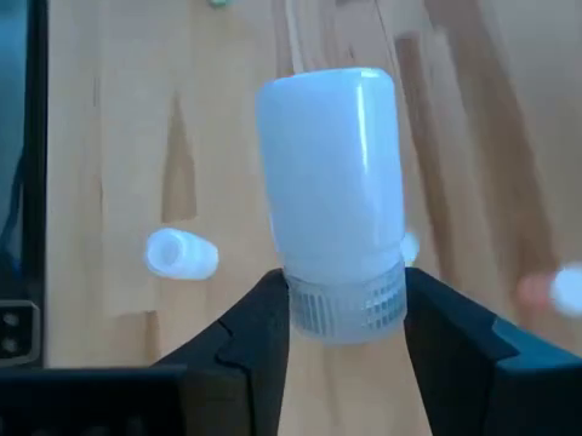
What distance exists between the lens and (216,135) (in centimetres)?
33.4

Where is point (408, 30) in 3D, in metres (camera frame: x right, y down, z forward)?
(0.099, -0.159, 0.327)

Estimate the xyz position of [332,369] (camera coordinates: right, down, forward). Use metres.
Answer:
(0.031, 0.112, 0.287)

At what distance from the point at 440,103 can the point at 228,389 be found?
31.3 centimetres

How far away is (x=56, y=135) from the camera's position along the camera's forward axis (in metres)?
0.356

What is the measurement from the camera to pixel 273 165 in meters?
0.093

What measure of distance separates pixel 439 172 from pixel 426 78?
8.1 centimetres

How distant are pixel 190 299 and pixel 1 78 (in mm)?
277

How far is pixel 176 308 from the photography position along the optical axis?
31.1 cm

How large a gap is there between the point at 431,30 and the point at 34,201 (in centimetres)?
36.6

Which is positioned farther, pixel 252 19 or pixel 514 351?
pixel 252 19

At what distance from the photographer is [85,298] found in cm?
32.3

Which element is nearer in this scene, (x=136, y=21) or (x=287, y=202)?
(x=287, y=202)

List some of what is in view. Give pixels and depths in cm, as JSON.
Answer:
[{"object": "white medicine bottle", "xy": [334, 182], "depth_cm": 8.7}]

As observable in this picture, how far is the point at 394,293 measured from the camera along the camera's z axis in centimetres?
9.5

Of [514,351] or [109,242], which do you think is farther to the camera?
[109,242]

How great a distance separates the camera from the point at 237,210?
319 millimetres

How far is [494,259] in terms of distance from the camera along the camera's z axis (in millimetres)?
285
